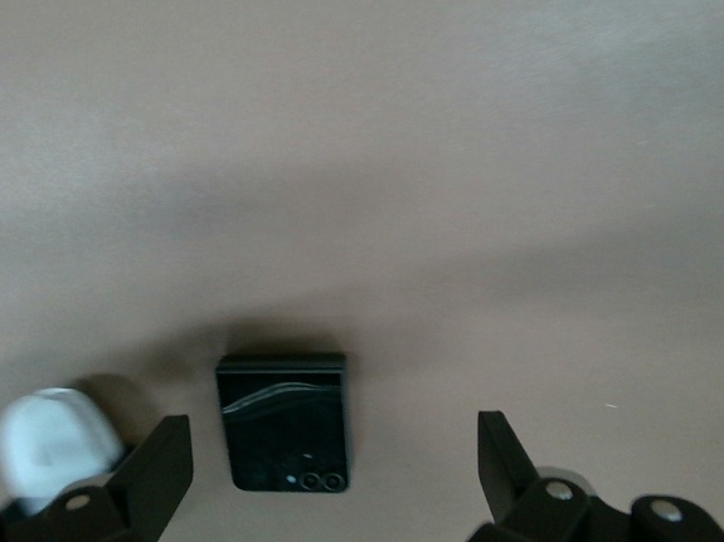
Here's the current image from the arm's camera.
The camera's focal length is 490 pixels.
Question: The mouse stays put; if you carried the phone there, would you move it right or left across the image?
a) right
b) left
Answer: b

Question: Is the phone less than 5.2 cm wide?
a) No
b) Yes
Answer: a

